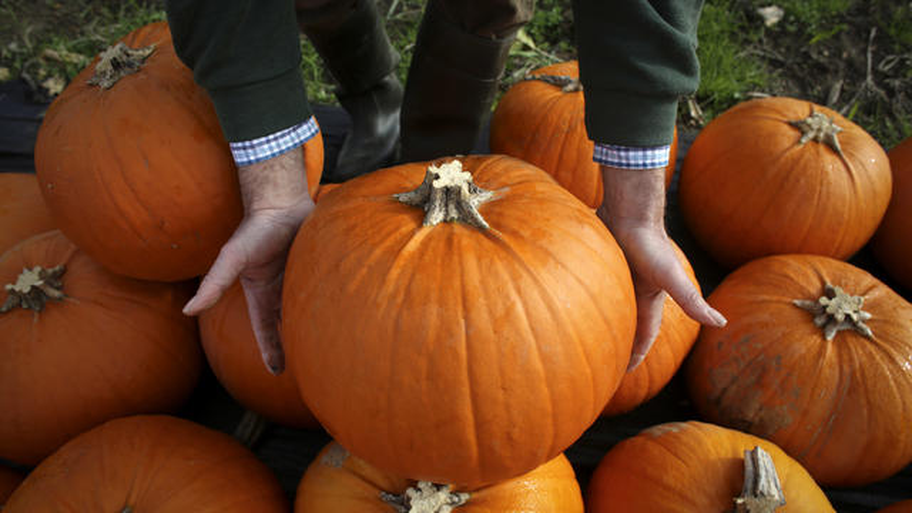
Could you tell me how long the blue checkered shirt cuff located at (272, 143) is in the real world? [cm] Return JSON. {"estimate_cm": 9.0}
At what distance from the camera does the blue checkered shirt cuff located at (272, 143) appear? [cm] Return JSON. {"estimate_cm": 71.1}
